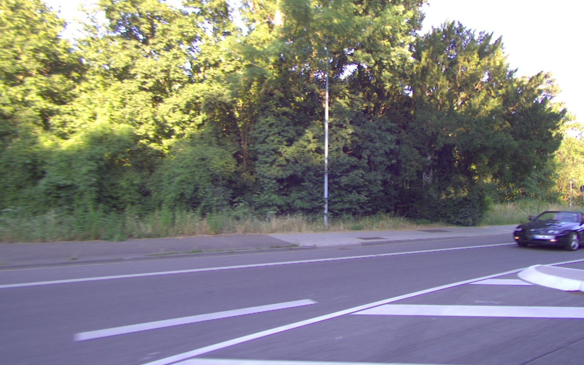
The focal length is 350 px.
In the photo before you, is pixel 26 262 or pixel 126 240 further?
pixel 126 240

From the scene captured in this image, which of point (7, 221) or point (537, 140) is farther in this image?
point (537, 140)

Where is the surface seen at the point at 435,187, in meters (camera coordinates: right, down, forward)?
(10.12, 0.33, 24.90)

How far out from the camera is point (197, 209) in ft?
49.2

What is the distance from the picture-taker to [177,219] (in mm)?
13765

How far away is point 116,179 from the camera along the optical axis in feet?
46.2

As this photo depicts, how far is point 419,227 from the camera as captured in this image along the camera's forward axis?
18196 millimetres

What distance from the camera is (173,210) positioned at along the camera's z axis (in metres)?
15.0

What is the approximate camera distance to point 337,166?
57.3 feet

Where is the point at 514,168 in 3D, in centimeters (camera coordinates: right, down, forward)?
(1387, -81, 2198)

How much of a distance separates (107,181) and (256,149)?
8.26m

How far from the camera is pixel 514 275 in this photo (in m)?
7.05

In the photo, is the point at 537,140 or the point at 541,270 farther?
the point at 537,140

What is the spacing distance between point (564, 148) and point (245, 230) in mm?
58163

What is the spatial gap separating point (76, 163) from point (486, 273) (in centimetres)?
1317

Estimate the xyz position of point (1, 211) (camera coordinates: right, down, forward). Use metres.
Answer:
(-10.95, 1.07, 13.37)

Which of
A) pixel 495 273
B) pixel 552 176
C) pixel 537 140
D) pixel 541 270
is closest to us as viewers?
pixel 541 270

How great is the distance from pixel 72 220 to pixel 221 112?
12.4 m

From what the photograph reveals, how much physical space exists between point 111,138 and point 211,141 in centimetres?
501

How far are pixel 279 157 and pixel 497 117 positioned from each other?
437 inches

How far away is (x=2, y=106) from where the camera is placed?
15.9 m

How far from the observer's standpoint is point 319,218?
53.1ft

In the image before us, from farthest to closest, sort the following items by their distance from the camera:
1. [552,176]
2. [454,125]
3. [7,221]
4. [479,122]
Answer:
[552,176] → [454,125] → [479,122] → [7,221]
